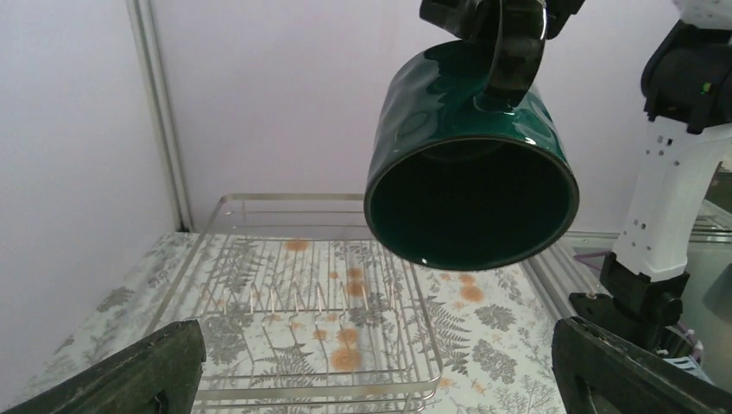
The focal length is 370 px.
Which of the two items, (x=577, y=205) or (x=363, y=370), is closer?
(x=577, y=205)

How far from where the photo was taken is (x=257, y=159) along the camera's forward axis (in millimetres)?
747

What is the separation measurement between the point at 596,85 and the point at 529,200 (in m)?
0.654

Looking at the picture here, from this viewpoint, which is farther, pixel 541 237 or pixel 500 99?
pixel 541 237

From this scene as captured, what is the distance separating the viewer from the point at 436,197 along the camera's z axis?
20.6 cm

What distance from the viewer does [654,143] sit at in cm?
40.6

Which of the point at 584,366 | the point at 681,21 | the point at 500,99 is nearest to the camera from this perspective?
the point at 584,366

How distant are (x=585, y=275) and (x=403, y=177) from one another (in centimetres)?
63.7

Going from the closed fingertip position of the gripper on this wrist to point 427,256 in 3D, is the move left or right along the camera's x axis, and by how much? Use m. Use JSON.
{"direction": "right", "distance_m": 0.027}

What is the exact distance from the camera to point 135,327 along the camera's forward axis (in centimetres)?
53.5

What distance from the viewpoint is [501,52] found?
0.128 metres

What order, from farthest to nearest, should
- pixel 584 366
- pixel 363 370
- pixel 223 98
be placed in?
1. pixel 223 98
2. pixel 363 370
3. pixel 584 366

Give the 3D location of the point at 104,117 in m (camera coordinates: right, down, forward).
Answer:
(-0.396, -0.133, 0.556)

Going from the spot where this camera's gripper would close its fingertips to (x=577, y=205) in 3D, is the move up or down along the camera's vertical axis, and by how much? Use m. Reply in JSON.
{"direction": "up", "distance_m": 0.035}

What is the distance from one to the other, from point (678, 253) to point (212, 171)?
765 mm

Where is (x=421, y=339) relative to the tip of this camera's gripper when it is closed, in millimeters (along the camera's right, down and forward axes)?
(77, 160, 447)

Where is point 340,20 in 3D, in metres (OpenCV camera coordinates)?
(-0.046, -0.317, 0.634)

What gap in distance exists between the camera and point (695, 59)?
1.161 ft

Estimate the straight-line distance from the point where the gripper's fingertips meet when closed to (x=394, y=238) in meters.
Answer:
0.085

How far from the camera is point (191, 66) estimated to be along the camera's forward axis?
66.5 centimetres

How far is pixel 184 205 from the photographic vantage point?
2.556 feet

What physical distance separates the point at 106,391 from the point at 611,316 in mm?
628

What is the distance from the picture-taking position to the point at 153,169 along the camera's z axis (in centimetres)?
69.6

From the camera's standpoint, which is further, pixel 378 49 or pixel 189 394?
pixel 378 49

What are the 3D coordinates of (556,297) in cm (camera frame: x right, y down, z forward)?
(32.0, 15.6, 63.0)

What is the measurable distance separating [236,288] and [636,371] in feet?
2.046

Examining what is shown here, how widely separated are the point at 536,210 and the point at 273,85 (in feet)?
1.998
